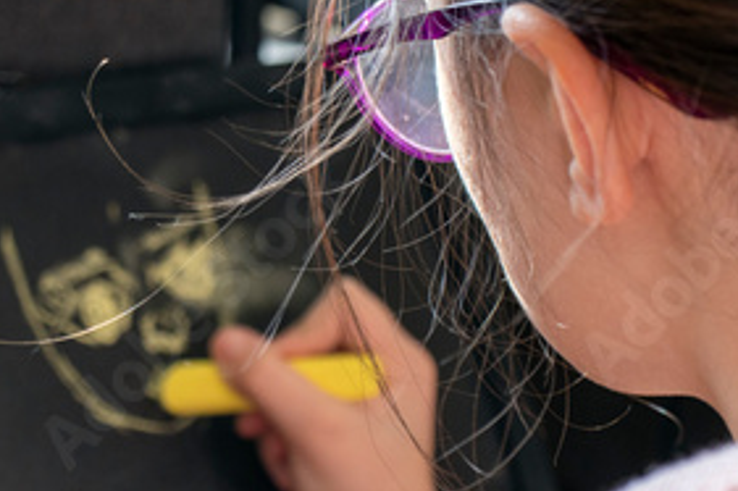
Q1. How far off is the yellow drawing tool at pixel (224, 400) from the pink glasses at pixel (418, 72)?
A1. 19.3 cm

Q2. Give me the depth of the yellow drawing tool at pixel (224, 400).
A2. 85.2 cm

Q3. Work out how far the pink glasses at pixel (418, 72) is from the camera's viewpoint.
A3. 70.2 cm

